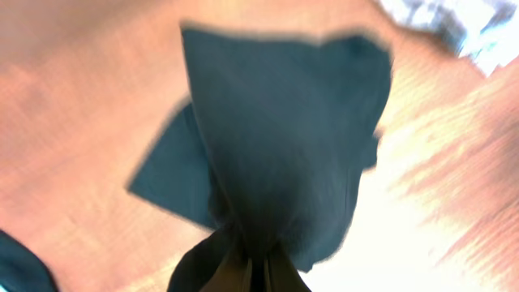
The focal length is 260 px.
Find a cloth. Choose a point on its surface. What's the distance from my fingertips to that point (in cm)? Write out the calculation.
Where the fingertips would meet: pixel (257, 240), depth ≈ 9.5 cm
Cloth: pixel (289, 94), depth ≈ 39.1 cm
Ahead = object depth - fingertip depth = 39.1 - 9.5 = 29.6 cm
Right of the fingertips ≈ 4.3 cm
Down from the fingertips ≈ -11.1 cm
Distance = √(ahead² + right² + down²) = √(29.6² + 4.3² + (-11.1)²) = 31.9 cm
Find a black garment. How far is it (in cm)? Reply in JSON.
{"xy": [26, 276], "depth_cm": 34.5}
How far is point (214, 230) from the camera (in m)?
0.372
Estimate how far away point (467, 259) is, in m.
0.368
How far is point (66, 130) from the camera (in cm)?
39.3
